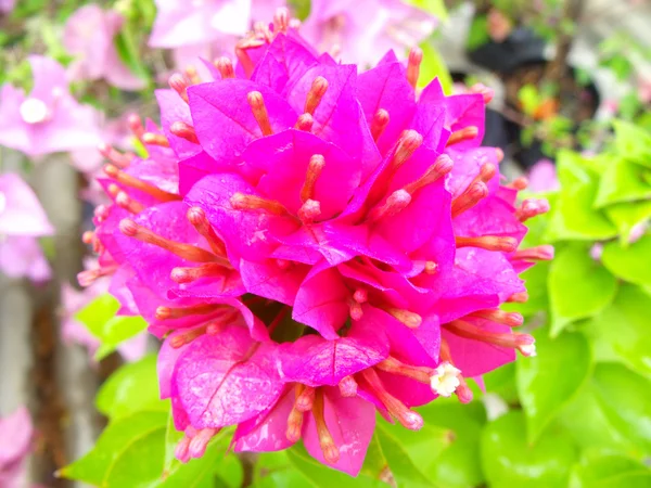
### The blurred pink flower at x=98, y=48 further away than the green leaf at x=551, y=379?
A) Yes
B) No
A

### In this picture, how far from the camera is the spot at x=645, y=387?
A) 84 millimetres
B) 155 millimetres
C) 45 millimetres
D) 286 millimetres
D

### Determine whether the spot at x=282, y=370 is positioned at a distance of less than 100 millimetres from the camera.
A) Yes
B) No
B

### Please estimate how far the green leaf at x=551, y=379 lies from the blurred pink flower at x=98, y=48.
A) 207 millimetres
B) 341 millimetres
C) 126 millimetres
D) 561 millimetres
A

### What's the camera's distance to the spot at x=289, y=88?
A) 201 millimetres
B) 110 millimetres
A

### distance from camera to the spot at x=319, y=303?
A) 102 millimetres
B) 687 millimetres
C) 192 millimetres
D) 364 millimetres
C

